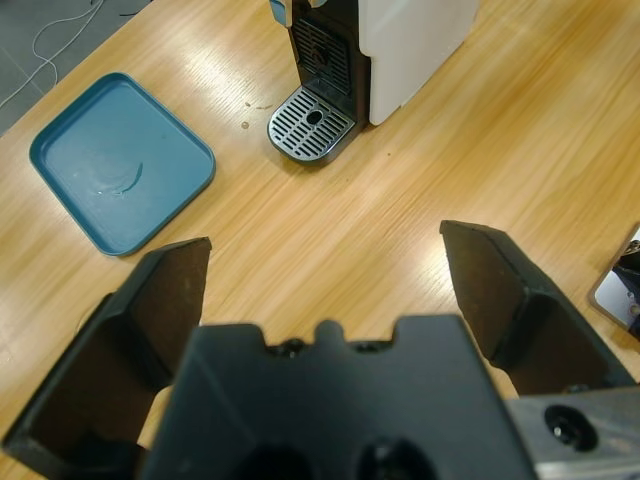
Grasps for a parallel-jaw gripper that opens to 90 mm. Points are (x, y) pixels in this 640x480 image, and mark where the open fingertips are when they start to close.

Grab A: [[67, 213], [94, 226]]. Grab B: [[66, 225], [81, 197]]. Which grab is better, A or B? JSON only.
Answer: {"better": "B", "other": "slips"}

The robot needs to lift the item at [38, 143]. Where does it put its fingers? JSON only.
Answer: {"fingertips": [[161, 121], [176, 106]]}

